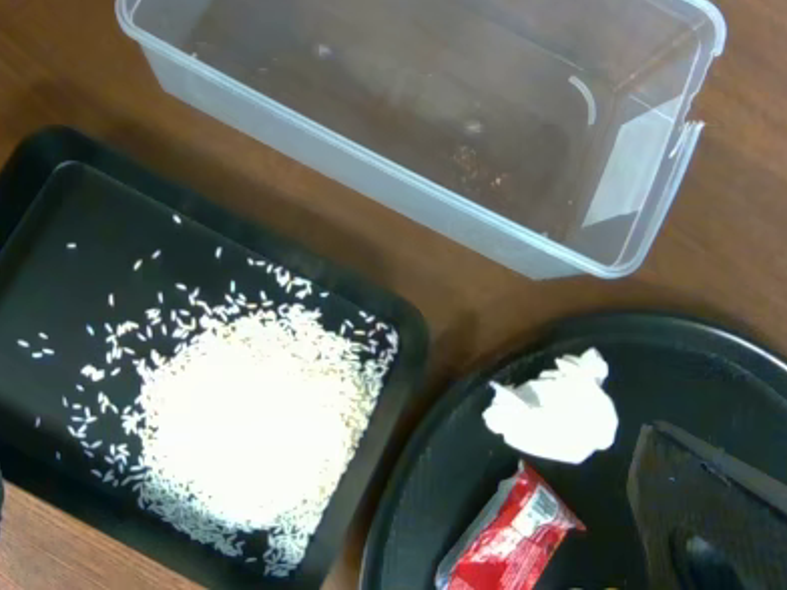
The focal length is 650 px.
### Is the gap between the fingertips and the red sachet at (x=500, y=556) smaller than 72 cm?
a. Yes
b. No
a

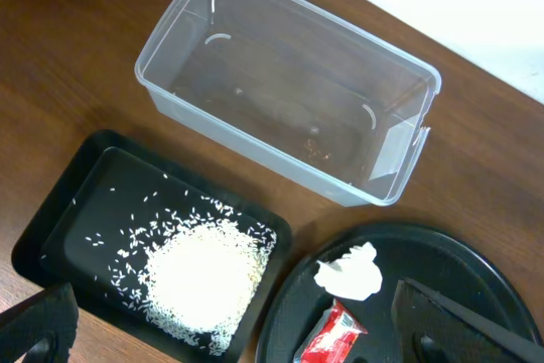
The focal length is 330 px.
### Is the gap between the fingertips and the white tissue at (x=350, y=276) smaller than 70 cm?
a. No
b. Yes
b

